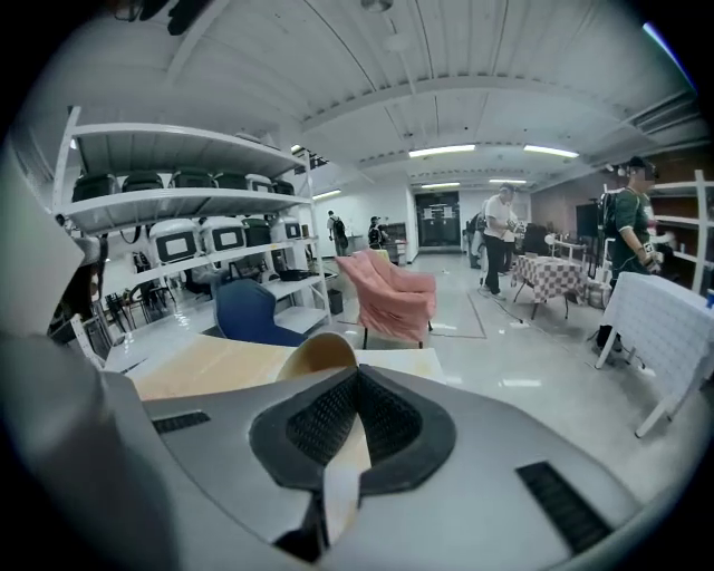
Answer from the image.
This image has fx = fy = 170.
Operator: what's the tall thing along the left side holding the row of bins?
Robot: It's a white metal shelving unit.
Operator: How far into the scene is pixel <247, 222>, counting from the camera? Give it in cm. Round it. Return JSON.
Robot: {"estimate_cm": 118}
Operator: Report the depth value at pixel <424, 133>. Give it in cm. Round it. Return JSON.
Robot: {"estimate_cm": 226}
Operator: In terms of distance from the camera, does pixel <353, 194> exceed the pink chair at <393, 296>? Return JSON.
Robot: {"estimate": true}
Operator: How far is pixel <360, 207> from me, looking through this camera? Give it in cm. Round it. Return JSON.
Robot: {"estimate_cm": 493}
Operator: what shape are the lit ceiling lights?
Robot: They're long, thin strips.
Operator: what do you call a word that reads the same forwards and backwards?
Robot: a palindrome
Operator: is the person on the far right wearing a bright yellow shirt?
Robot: No, that person's shirt is dark green.
